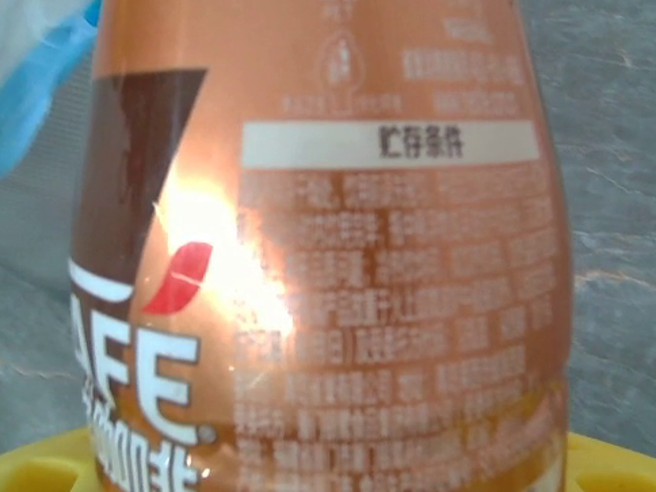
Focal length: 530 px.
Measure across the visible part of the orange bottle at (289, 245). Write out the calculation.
Actual size ≈ 5.9 cm
Edges: (73, 245), (568, 245)
Size in pixels = 568 - 73 = 495 px
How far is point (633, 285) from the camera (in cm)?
29.4
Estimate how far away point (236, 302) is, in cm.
5.2
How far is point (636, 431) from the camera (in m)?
0.25
